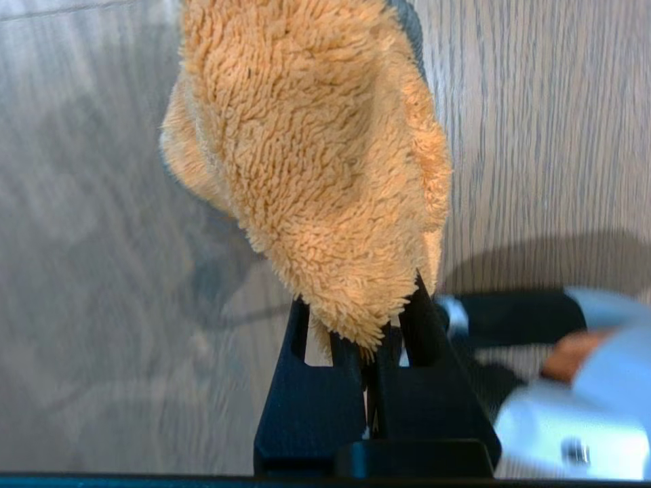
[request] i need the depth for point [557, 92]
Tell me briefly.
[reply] Point [557, 92] sits 27.2cm from the camera.
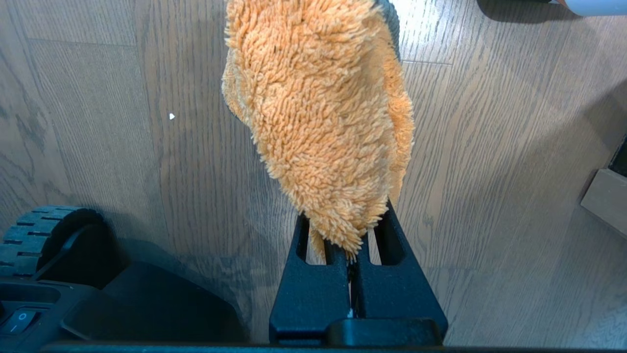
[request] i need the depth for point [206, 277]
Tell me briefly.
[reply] Point [206, 277] sits 52.0cm from the camera.
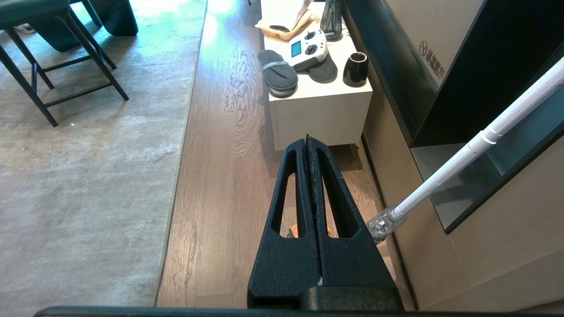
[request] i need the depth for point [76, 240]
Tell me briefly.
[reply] Point [76, 240] sits 117.3cm from the camera.
